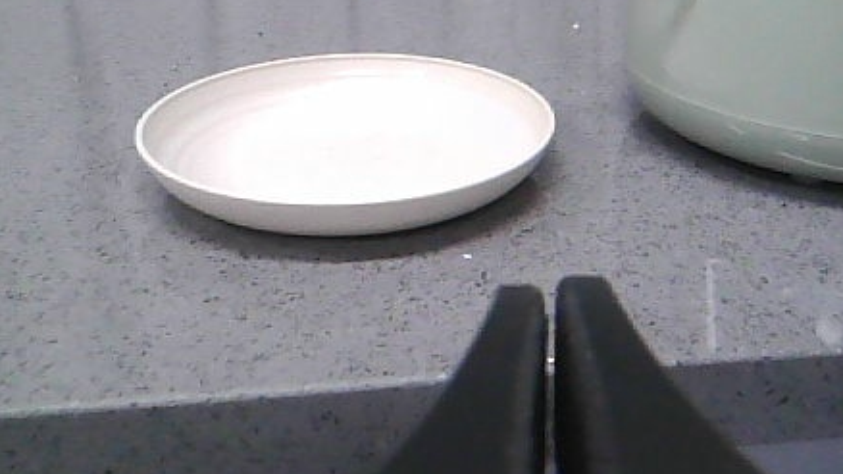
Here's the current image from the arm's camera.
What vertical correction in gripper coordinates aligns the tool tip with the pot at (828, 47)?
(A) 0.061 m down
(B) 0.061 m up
A
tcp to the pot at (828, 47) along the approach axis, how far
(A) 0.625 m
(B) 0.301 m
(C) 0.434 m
B
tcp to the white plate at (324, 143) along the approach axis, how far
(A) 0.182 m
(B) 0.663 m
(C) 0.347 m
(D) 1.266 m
C
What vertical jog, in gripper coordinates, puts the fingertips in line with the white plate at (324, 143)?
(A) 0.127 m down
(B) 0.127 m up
A
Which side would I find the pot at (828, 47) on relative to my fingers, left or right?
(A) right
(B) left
A
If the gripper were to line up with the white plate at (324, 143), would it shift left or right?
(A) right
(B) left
B
